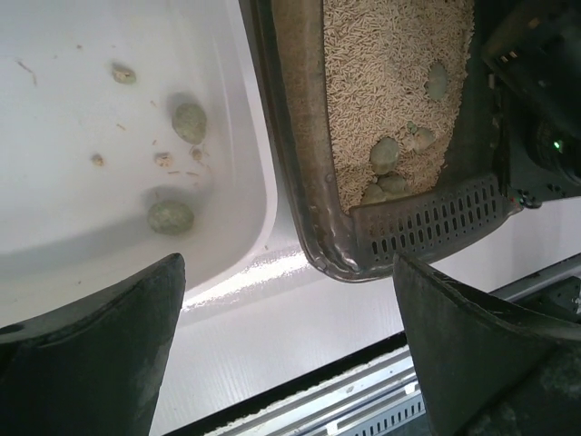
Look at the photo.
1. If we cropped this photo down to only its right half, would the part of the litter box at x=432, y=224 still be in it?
yes
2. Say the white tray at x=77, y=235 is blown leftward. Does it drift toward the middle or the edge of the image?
the edge
